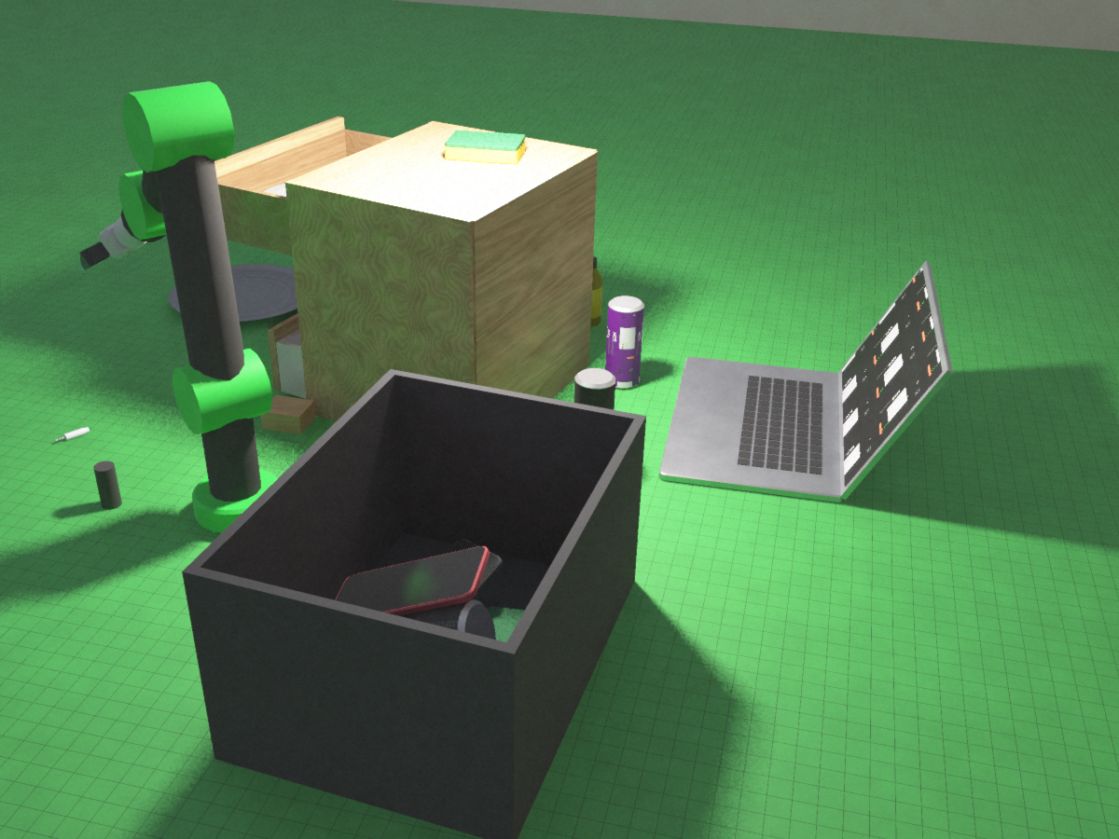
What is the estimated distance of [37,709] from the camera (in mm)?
1128

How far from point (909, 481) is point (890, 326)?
0.250 m

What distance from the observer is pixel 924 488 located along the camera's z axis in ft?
4.973

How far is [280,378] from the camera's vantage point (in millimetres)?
1673

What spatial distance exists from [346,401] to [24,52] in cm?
264.1

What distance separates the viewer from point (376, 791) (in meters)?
1.024

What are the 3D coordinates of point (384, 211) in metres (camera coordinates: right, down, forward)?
(-0.217, -0.259, 1.423)

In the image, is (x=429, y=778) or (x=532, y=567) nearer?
(x=429, y=778)

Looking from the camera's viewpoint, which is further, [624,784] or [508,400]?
[508,400]

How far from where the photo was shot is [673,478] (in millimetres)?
1510

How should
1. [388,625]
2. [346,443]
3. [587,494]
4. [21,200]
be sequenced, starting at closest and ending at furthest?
[388,625]
[346,443]
[587,494]
[21,200]

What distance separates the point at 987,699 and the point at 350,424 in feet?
2.349

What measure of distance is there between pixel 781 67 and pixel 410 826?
3118 millimetres

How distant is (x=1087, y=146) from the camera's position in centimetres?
293.4

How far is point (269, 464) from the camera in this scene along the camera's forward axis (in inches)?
60.16

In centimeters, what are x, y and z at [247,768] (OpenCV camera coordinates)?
(-29.1, 32.6, 106.9)

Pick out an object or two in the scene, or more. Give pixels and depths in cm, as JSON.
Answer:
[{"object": "can", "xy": [625, 340], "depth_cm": 169.0}, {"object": "phone", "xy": [418, 584], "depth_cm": 105.0}]

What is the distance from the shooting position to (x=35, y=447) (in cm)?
155.1
